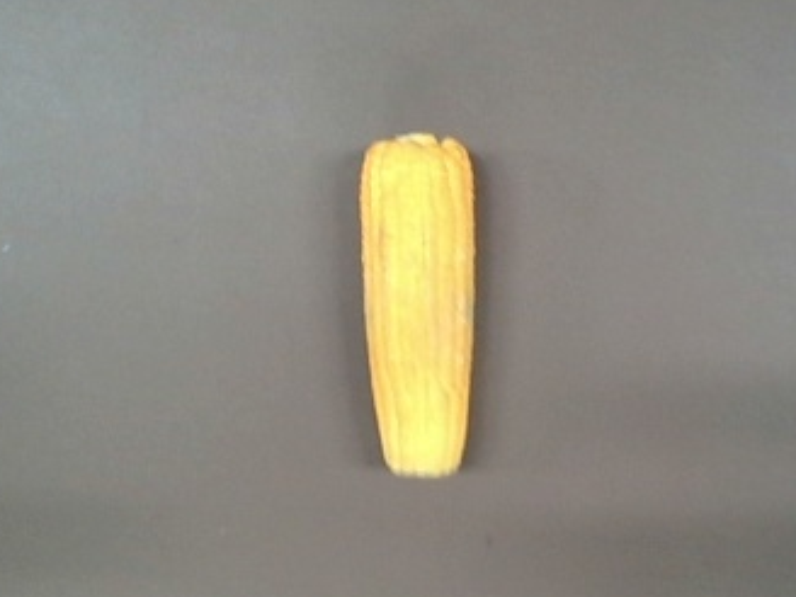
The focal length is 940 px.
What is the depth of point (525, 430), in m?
0.471
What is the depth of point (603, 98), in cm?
44.6
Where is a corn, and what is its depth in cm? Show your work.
Pixel: (416, 178)
Edge pixels: (414, 134), (427, 476)
Size in the image = √((427 − 414)² + (476 − 134)²) = 342 px
Actual size ≈ 15.5 cm
Depth = focal length × actual size / size in the image = 940 × 15.5 / 342 = 42.6 cm
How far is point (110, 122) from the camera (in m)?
0.443
